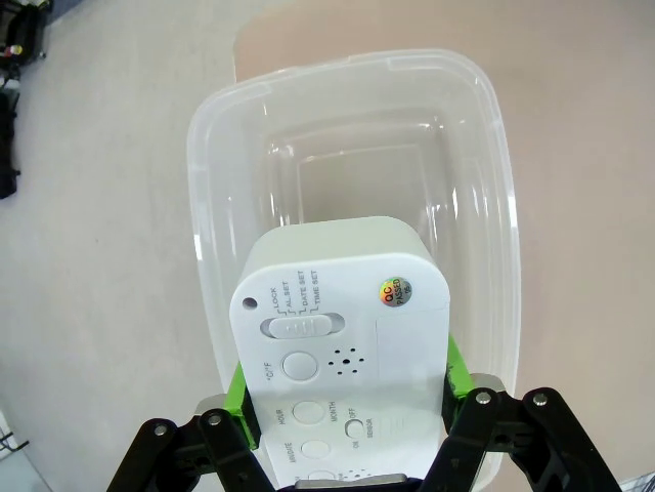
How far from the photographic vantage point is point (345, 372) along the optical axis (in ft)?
0.40

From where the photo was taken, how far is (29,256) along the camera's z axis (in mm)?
1697

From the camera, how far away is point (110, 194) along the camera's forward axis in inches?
57.60

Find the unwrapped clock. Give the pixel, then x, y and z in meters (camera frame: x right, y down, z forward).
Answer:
(342, 350), at (0.005, 0.032, 0.118)

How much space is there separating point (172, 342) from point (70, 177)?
0.97m

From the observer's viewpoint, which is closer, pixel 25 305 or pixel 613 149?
pixel 613 149

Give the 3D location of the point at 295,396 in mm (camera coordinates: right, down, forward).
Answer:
(-11, 51, 124)

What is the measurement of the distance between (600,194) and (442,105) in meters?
0.17

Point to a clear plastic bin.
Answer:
(349, 185)

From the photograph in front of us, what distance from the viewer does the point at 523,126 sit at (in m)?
0.28

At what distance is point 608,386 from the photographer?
0.966ft

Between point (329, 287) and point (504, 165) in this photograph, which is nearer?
point (329, 287)

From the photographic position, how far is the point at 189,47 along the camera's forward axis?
1.25m

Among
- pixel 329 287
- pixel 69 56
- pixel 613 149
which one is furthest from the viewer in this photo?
pixel 69 56

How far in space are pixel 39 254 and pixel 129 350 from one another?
2.694 feet

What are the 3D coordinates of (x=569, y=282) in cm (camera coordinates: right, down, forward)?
(22.4, 2.9, 29.2)

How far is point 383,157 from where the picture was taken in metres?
0.31

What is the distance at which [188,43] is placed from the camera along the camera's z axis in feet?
4.11

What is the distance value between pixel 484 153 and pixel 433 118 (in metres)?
0.09
